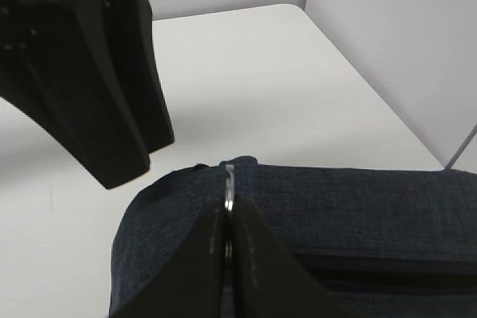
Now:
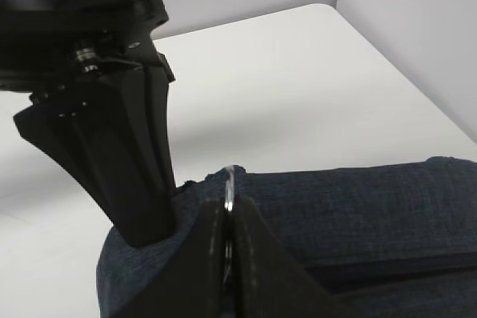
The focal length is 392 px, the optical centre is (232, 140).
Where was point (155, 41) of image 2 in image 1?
hidden
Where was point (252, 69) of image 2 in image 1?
[217, 63]
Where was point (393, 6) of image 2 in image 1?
[361, 10]
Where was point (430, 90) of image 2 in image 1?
[392, 97]
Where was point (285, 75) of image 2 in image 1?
[250, 72]
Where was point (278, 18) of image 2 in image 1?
[246, 14]
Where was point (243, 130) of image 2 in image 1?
[205, 124]
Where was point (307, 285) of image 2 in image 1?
on the gripper
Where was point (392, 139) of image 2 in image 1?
[353, 143]
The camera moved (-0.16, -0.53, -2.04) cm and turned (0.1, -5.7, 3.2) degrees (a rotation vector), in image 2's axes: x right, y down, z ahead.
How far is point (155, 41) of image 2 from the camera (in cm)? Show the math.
In image 1: hidden, so can't triangulate
Estimated depth ≈ 69.4 cm
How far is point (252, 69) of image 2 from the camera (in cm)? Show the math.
In image 1: (217, 63)
Lens distortion: small
Corrected for the turn = (217, 63) rotated by (-0.1, 5.7, -3.2) degrees = (252, 64)
Parallax in y = 64 - 69 = -5 px, too small to triangulate
Estimated depth ≈ 62.2 cm
